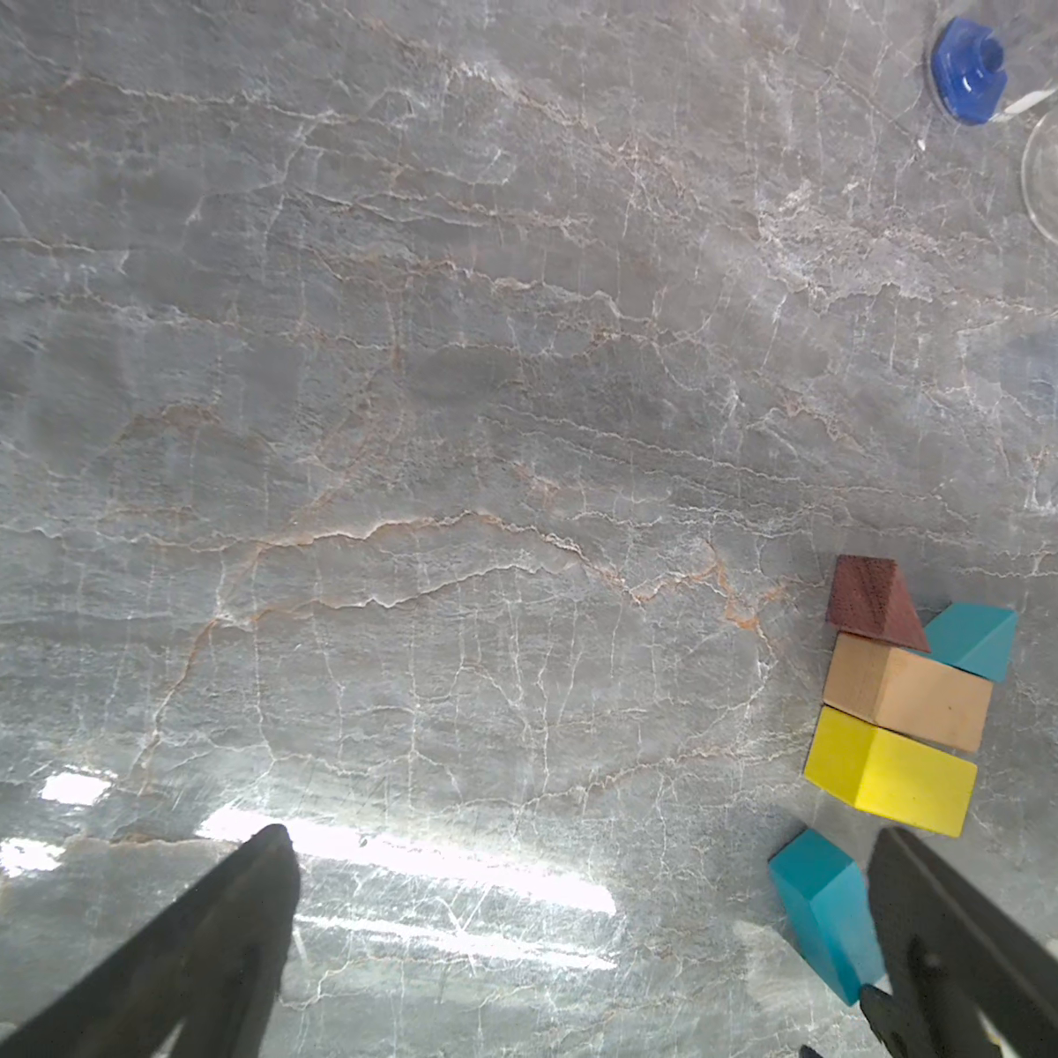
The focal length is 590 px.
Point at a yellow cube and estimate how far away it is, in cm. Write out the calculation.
Pixel: (875, 769)
Endpoints: (812, 746), (968, 806)
Size in the image = sqrt((968 - 812)^2 + (806 - 746)^2) = 167 px
Actual size: about 6.5 cm
Distance = focal length * actual size / size in the image = 590 * 6.5 / 167 = 23.0 cm
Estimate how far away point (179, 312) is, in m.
0.167
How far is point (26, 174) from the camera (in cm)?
15.4
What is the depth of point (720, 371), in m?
0.229
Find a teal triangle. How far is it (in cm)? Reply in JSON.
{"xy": [969, 633], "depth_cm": 25.1}
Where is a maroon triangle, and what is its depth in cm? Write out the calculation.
Pixel: (869, 607)
Endpoints: (874, 638), (894, 561)
Size in the image = sqrt((894 - 874)^2 + (638 - 561)^2) = 80 px
Actual size: about 2.9 cm
Distance = focal length * actual size / size in the image = 590 * 2.9 / 80 = 21.4 cm
